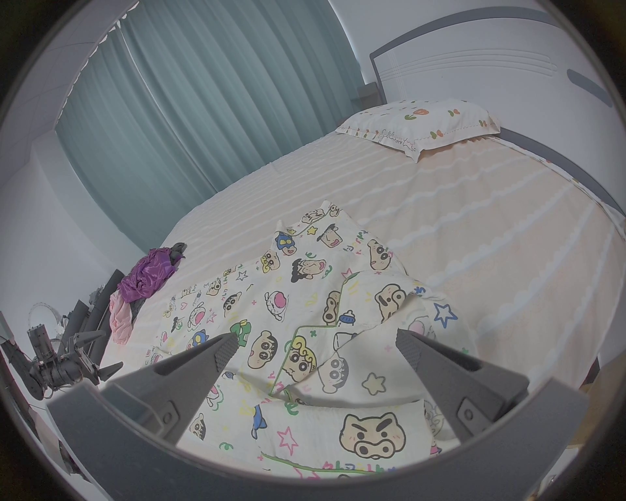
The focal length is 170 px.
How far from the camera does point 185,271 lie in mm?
487

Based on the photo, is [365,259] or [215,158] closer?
[365,259]

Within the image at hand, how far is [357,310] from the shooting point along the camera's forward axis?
0.190m

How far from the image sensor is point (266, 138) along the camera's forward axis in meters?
1.240

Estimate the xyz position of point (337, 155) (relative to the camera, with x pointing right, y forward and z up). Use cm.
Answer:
(9.7, 60.1, 37.0)

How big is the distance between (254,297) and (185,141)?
168.6 centimetres

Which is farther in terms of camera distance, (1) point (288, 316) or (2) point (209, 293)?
(2) point (209, 293)

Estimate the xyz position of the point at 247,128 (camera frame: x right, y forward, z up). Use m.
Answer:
(-0.545, 1.157, 1.018)

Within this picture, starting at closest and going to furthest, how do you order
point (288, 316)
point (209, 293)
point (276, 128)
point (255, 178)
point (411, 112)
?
point (288, 316)
point (209, 293)
point (411, 112)
point (255, 178)
point (276, 128)

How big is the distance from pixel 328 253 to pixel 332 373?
0.166 metres

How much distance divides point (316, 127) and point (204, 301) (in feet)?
4.935

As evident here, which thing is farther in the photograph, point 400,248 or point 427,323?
point 400,248

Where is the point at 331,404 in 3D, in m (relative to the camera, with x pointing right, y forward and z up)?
(0.018, 0.130, -0.152)

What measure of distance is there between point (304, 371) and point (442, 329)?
0.147 metres

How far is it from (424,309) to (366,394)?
106 millimetres

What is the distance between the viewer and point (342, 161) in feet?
1.745

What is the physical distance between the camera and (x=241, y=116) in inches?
42.63

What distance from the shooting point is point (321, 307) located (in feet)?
0.659

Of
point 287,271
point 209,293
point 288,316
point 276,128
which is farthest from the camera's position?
point 276,128

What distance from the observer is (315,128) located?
4.098ft

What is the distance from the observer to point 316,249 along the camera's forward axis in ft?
0.926

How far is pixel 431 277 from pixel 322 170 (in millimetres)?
491

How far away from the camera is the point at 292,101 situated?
3.525ft
